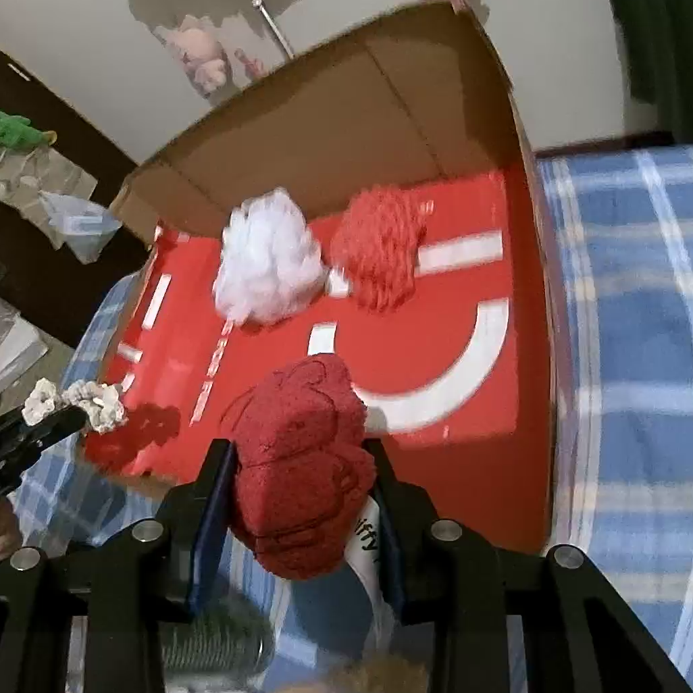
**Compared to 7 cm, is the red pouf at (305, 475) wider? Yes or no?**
No.

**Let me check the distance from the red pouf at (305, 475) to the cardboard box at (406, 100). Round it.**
Approximately 25 cm.

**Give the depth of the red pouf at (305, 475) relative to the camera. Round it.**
Approximately 10 cm.

